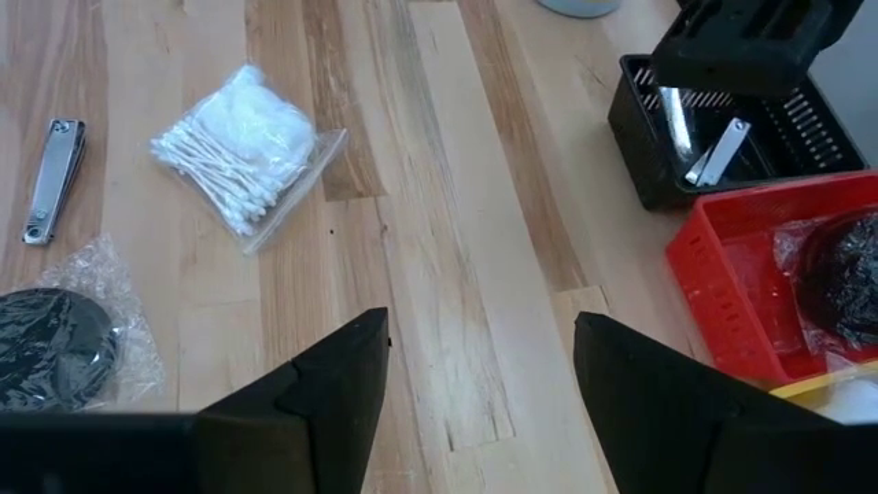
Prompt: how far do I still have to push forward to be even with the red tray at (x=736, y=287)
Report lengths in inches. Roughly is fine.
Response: 5 in

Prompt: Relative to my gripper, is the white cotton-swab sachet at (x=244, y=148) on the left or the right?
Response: Left

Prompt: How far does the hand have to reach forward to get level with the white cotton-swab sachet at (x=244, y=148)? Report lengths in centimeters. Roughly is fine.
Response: 19 cm

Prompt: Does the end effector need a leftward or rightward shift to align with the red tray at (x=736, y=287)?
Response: Right

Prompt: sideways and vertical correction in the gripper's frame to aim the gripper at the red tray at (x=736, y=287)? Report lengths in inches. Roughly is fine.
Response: Right: 6 in; down: 2 in

